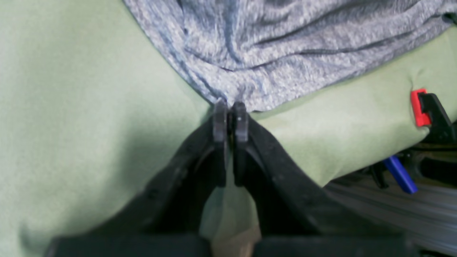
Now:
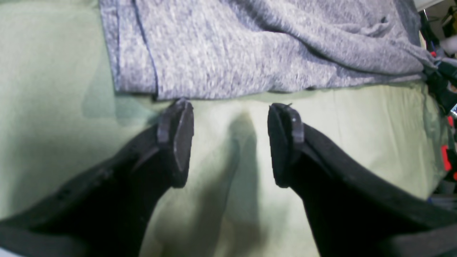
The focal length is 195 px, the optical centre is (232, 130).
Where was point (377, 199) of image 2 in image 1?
on the gripper
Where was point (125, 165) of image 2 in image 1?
on the gripper
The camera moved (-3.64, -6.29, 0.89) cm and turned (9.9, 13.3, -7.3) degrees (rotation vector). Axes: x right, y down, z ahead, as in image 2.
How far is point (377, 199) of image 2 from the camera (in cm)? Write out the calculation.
Match in image 1: it moves with the camera, so can't triangulate
Depth by eye: about 5.2 cm
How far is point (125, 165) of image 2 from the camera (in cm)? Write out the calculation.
Match in image 1: it moves with the camera, so can't triangulate
Depth by eye: about 6.6 cm
